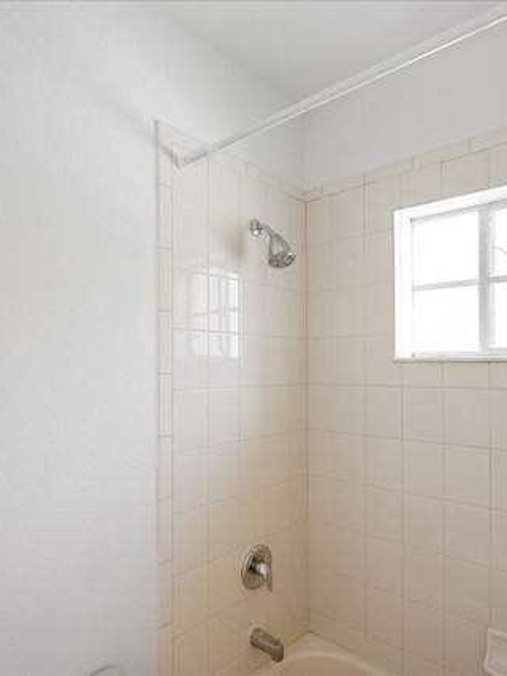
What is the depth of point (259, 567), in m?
1.817
